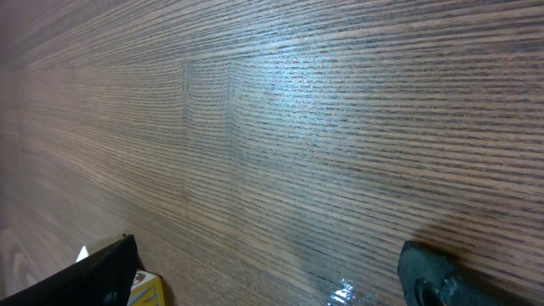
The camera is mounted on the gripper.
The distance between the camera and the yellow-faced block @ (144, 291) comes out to 18 centimeters.
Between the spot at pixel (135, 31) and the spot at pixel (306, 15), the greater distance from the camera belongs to the spot at pixel (135, 31).
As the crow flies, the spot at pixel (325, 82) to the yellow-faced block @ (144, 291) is 18 centimeters.
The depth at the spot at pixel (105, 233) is 23 centimeters.
